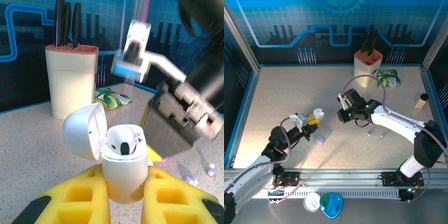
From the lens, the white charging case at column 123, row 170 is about 76 mm away.
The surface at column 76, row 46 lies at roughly 517 mm from the camera.
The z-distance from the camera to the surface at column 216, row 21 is 153 mm.
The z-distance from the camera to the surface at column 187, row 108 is 166 mm.
